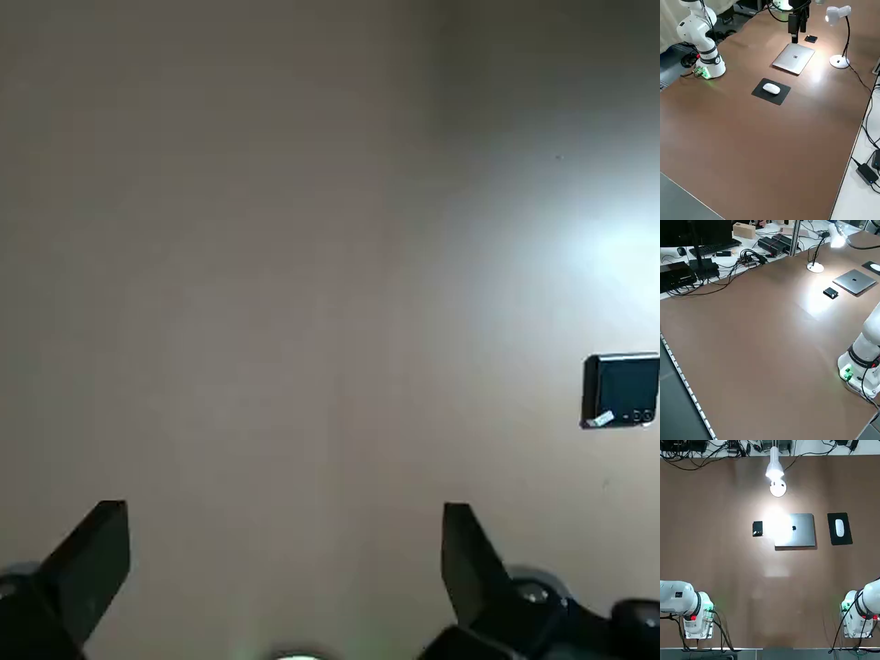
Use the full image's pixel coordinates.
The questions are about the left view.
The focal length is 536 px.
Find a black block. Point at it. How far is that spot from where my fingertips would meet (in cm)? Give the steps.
Where the fingertips would meet: at (288, 510), depth ≈ 15.6 cm
Black block: at (623, 391), depth ≈ 62.9 cm
Forward = object depth - fingertip depth = 62.9 - 15.6 = 47.3 cm
Right of the fingertips ≈ 37.2 cm
Down from the fingertips ≈ 1.3 cm
Total distance = √(forward² + right² + down²) = √(47.3² + 37.2² + 1.3²) = 60.2 cm
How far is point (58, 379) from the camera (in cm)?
63.5
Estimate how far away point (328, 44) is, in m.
0.562
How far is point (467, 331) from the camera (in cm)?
61.9
